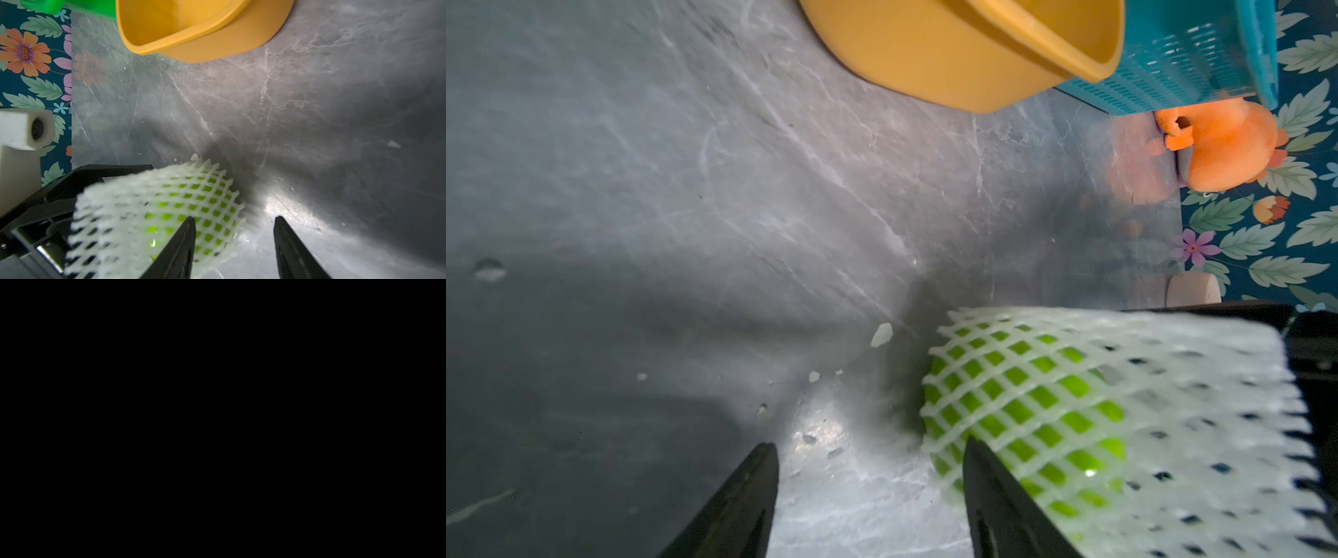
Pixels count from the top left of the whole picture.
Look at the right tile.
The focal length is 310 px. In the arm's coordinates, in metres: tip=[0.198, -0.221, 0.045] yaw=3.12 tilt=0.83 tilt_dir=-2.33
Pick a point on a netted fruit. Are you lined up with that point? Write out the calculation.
Netted fruit: pixel (1049, 410)
Going straight down, the gripper lands at: (824, 426)
Gap right in the image ≈ 0.056 m
Gap up in the image ≈ 0.009 m
Image right, in the arm's axes = (cos(yaw), sin(yaw)) = (cos(3.12), sin(3.12)) = (-1.000, 0.022)
Image up, in the arm's axes = (-sin(yaw), cos(yaw)) = (-0.022, -1.000)
Move = gap right * image right + gap up * image up = 0.056 * (-1.000, 0.022) + 0.009 * (-0.022, -1.000) = (-0.056, -0.008) m
Goal = tip + move = (0.198, -0.221) + (-0.056, -0.008) = (0.142, -0.229) m
Length of the move = sqrt((-0.056)^2 + (-0.008)^2) = 0.057 m
Lined up (within 0.02 m)? 0.057 >= 0.02, so no
